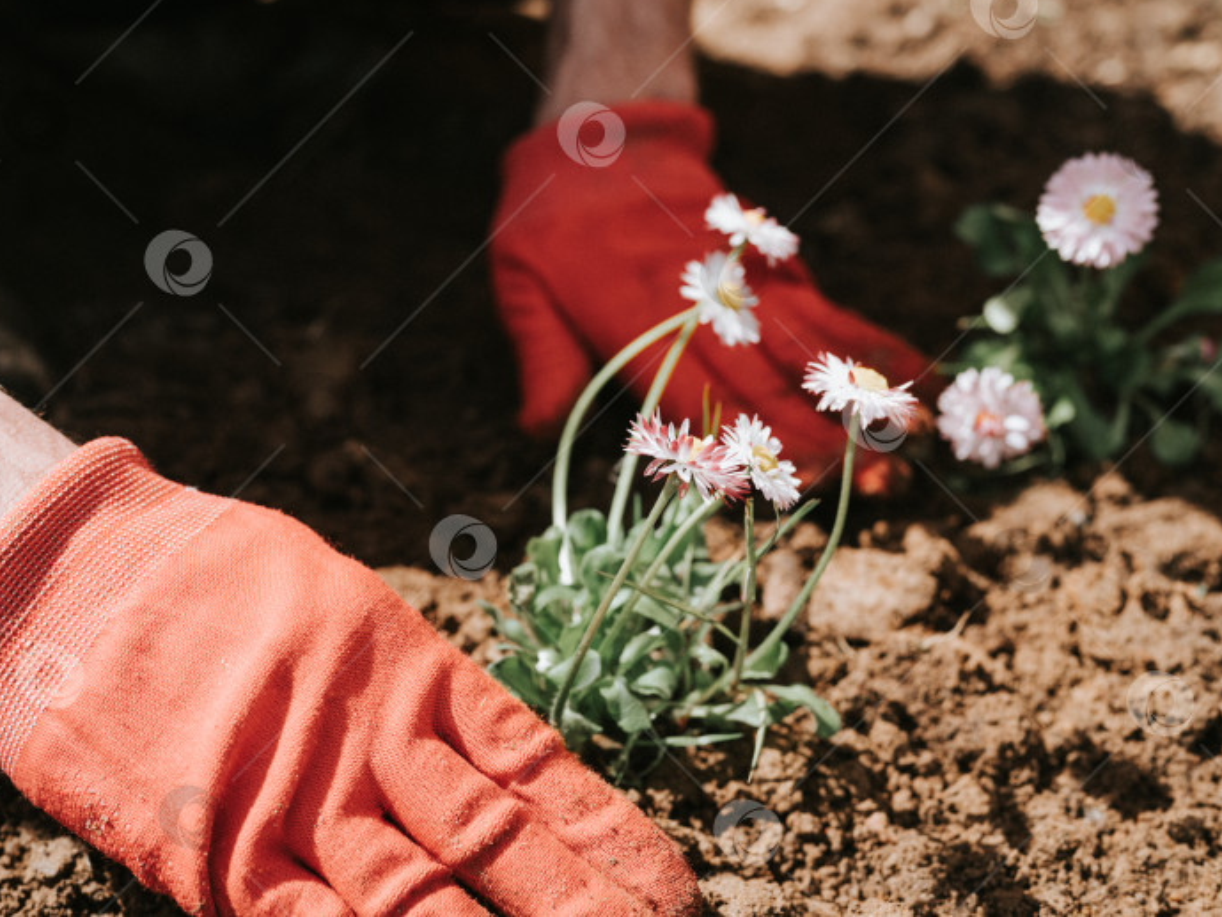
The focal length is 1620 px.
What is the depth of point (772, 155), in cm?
79.8
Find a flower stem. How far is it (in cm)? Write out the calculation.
Position in the image: (577, 421)
Edges: (559, 570), (683, 311)
Size in the image = √((683 − 559)² + (570 − 311)²) = 287 px
Actual size ≈ 9.5 cm
Distance = focal length × actual size ÷ size in the image = 1620 × 9.5 ÷ 287 = 53.6 cm
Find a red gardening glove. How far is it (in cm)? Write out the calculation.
Position in the image: (634, 282)
Edges: (506, 176), (903, 463)
Size in the image = √((903 − 506)² + (463 − 176)²) = 490 px
Actual size ≈ 19.2 cm
Distance = focal length × actual size ÷ size in the image = 1620 × 19.2 ÷ 490 = 63.5 cm
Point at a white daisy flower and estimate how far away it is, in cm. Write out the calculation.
Position in the image: (1098, 210)
Edges: (1043, 231), (1153, 188)
Size in the image = √((1153 − 1043)² + (231 − 188)²) = 118 px
Actual size ≈ 4.1 cm
Distance = focal length × actual size ÷ size in the image = 1620 × 4.1 ÷ 118 = 56.3 cm
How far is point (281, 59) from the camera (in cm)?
83.7
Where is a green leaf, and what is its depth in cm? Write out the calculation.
Position in the image: (701, 738)
Edges: (664, 742), (742, 735)
Size in the image = √((742 − 664)² + (742 − 735)²) = 78 px
Actual size ≈ 2.4 cm
Distance = focal length × actual size ÷ size in the image = 1620 × 2.4 ÷ 78 = 49.8 cm
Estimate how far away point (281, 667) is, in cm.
46.9
